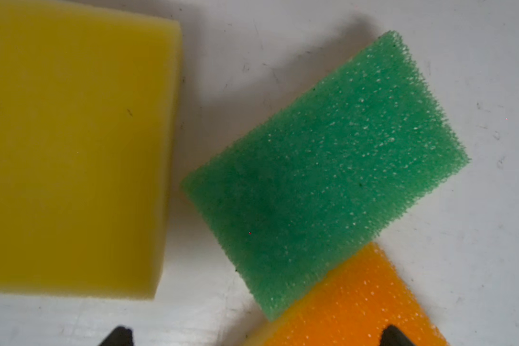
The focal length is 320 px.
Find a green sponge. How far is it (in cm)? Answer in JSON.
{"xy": [301, 192], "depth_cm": 13.7}
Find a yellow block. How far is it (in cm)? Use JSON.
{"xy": [71, 87], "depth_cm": 11.6}
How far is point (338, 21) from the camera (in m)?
0.159
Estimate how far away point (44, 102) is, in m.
0.114
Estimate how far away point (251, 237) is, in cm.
13.4
